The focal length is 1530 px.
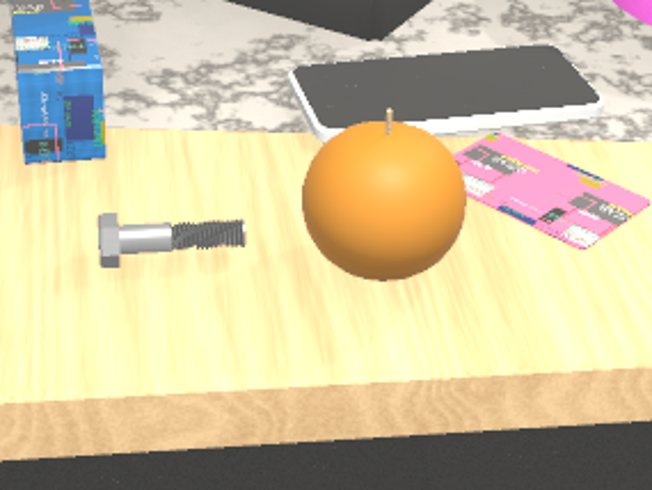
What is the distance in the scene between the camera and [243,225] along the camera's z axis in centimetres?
61.1

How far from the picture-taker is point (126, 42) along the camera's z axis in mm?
775

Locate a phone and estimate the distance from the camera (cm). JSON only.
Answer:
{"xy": [447, 90], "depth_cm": 72.6}

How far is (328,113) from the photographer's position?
0.70 m

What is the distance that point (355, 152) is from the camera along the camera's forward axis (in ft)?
1.90

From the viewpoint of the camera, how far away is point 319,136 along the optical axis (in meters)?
0.69

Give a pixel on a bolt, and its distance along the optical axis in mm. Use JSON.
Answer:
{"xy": [163, 236], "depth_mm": 605}

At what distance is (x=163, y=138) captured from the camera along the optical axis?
0.69m

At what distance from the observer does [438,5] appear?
0.83 meters

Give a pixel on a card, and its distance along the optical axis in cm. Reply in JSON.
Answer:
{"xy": [545, 191], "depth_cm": 66.6}
